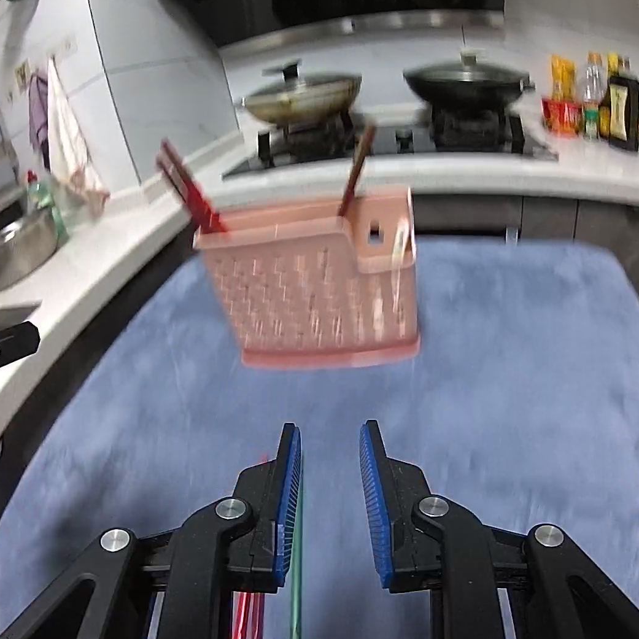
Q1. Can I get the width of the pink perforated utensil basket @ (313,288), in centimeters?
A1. The pink perforated utensil basket @ (313,288): about 17.7cm.

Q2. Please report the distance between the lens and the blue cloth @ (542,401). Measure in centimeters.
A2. Looks like 29.1cm.

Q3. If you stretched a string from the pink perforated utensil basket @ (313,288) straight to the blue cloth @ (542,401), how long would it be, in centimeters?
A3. It's about 22.2cm.

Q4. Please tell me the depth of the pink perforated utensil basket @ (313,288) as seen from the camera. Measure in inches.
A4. 12.5in.

